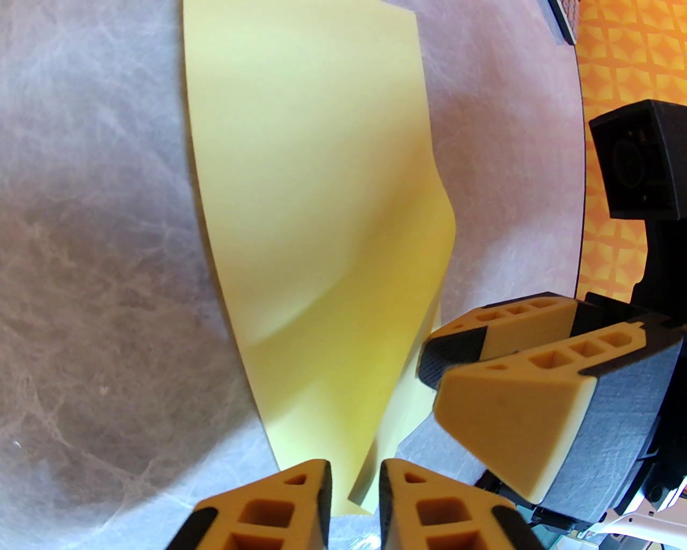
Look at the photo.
Q1. What's the camera depth reading for the point at (246, 116) in cm?
A1. 8.0

Q2. For the point at (68, 405) and the point at (476, 288), which is farther from the camera?
A2. point at (476, 288)

Q3. the point at (189, 485) vs the point at (440, 55), which is further away
A3. point at (440, 55)

Q4. Say the depth of the point at (556, 433). Give it in cm.
A4. 6.6

Q5. So how far away from us is the point at (174, 354) in this picture in cm?
A5. 8.1

Q6. Quick check: how far is the point at (440, 55) from the point at (476, 288) in cm?
A6. 12.3

